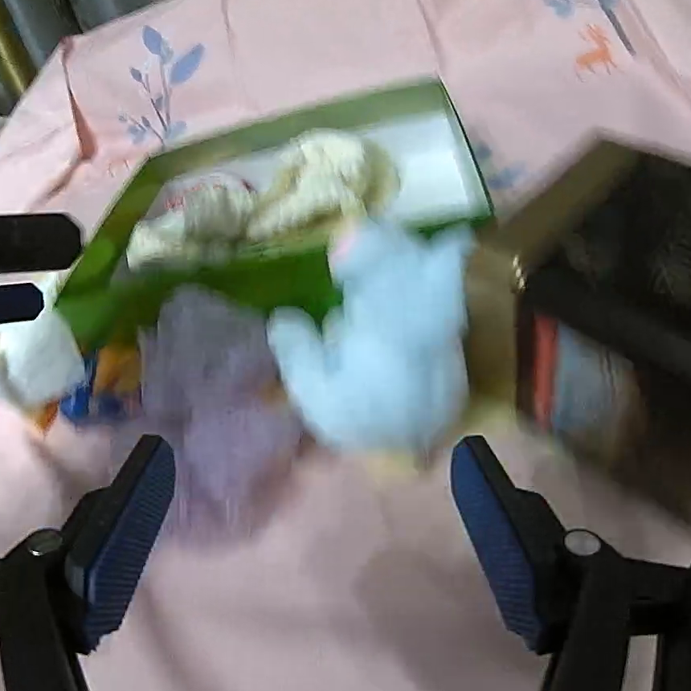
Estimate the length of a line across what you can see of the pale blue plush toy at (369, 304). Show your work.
Real size ≈ 9.3 cm
Edge pixels: (365, 449), (372, 220)
Size in pixels = √((372 - 365)² + (449 - 220)²) = 229 px
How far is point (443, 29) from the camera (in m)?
0.500
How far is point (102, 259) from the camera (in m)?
0.341
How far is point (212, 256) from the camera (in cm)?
26.6
